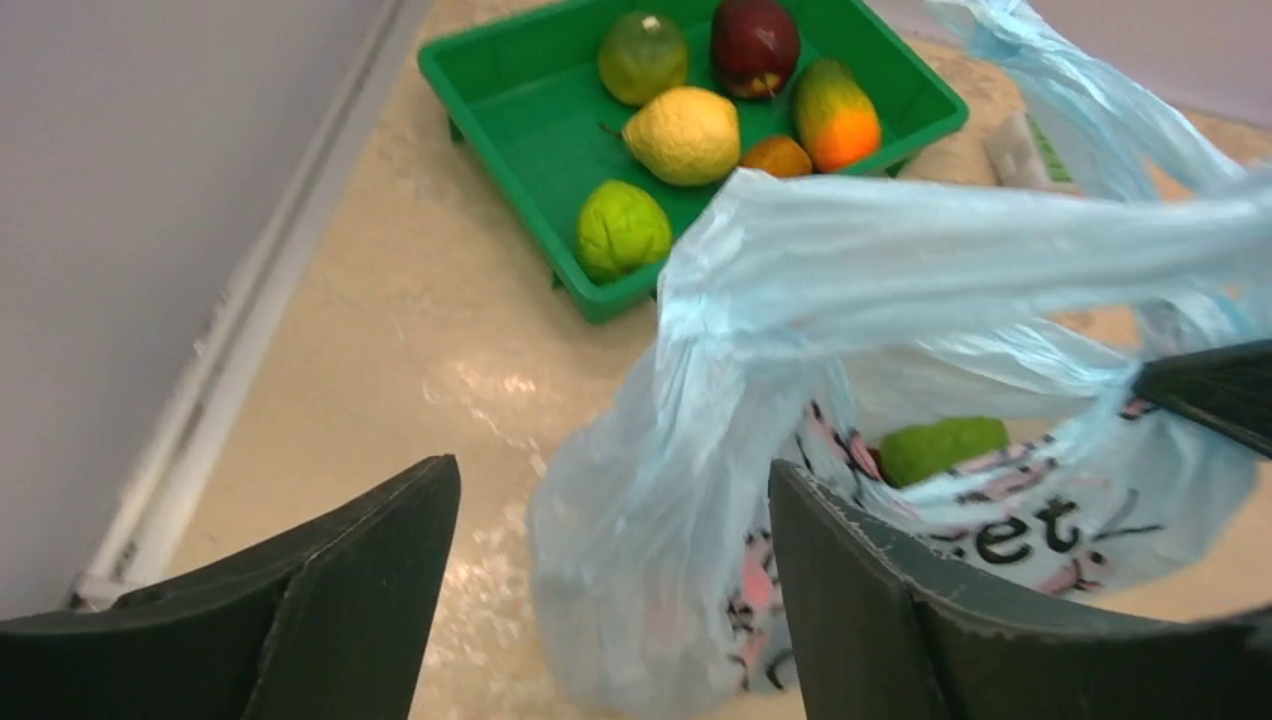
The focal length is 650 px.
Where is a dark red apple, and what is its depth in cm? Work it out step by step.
Location: (753, 42)
Endpoints: (711, 50), (800, 50)
Span in the image = 800 - 711 = 89 px
Real span ~ 7.3 cm
Depth = focal length * real span / span in the image = 650 * 7.3 / 89 = 53.3 cm
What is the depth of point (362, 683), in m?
0.096
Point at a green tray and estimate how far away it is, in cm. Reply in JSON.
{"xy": [525, 120], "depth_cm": 51.8}
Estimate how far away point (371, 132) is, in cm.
49.5
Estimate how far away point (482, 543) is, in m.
0.388
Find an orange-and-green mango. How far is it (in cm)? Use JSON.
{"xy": [834, 114], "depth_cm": 50.5}
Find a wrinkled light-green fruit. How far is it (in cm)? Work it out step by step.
Location: (621, 228)
Endpoints: (578, 245), (662, 208)
Span in the image = sqrt((662 - 578)**2 + (245 - 208)**2) = 92 px
Real span ~ 6.1 cm
Depth = focal length * real span / span in the image = 650 * 6.1 / 92 = 43.1 cm
